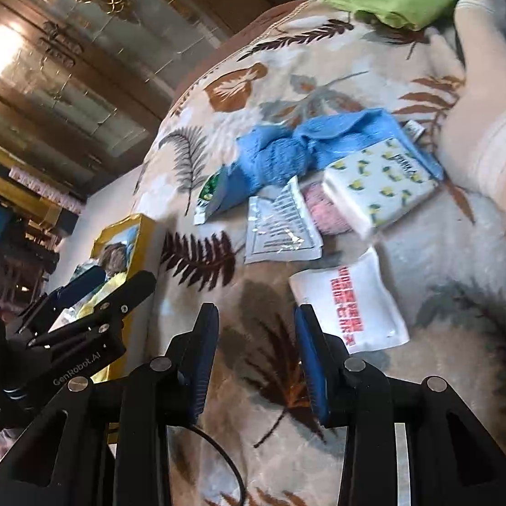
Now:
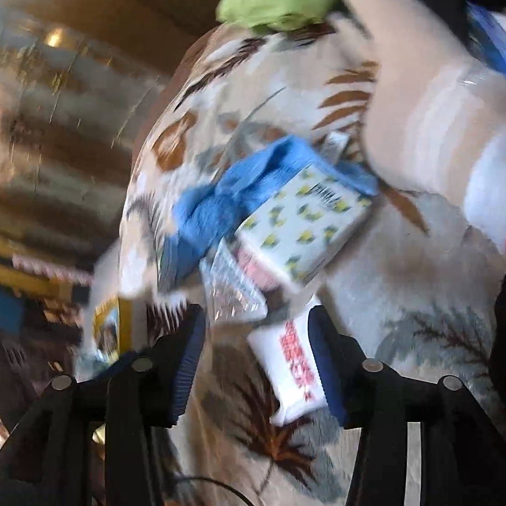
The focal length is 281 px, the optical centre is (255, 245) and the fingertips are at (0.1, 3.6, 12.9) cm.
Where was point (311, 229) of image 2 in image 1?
[391, 187]
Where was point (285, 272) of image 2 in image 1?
[366, 215]
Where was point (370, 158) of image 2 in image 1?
[440, 151]
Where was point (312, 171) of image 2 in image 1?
[395, 143]
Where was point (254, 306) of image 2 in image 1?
[308, 247]
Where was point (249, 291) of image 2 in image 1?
[308, 232]
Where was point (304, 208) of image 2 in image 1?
[387, 169]
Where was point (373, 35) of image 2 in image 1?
[466, 58]
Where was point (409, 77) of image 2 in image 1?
[494, 100]
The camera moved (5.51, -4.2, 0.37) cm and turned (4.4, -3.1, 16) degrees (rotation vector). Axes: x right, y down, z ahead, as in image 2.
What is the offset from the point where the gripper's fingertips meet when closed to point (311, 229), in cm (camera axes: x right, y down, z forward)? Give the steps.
In image 1: (391, 187)
Lens distortion: too large to triangulate
Depth by eye ≈ 16.5 cm
Right of the camera = (x − centre x) × depth / focal length = (311 − 255) × 16.5 / 281 = 3.3 cm
Down from the camera = (y − centre y) × depth / focal length = (229 − 245) × 16.5 / 281 = -0.9 cm
Offset = (right, down, depth) − fingertips = (3.3, -0.9, 16.5) − (0.1, 3.6, 12.9) = (3.2, -4.5, 3.6) cm
If I closed now, would that point be between the fingertips? no
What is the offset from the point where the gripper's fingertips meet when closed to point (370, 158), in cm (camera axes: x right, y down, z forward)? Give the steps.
In image 1: (440, 151)
Lens distortion: too large to triangulate
Depth by eye ≈ 17.7 cm
Right of the camera ≈ 8.0 cm
Down from the camera ≈ -6.1 cm
Offset = (right, down, depth) − fingertips = (8.0, -6.1, 17.7) − (0.1, 3.6, 12.9) = (7.9, -9.7, 4.8) cm
If I closed now, would that point be between the fingertips? no
